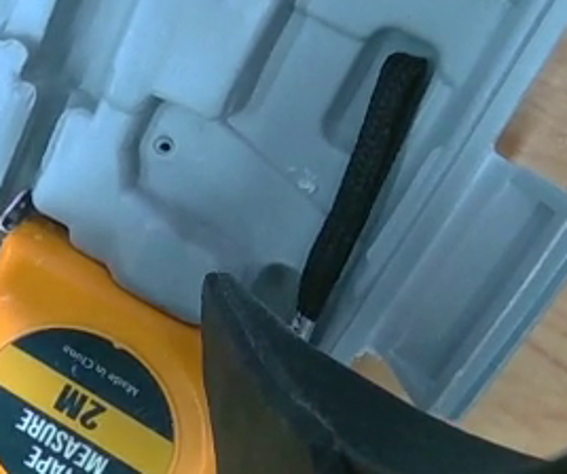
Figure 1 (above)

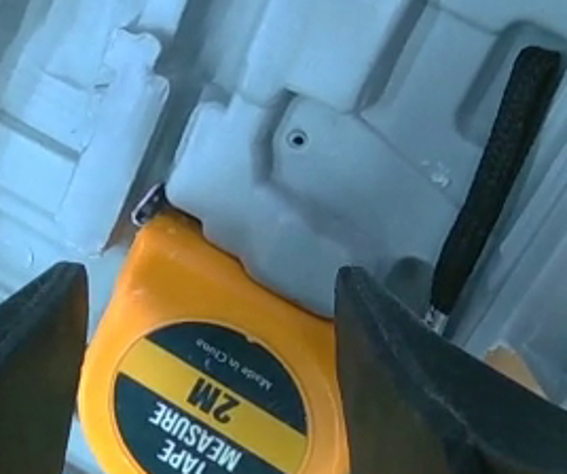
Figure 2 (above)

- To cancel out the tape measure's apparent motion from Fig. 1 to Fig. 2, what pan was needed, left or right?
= right
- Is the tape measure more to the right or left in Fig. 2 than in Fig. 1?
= right
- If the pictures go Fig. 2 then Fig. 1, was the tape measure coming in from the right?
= yes
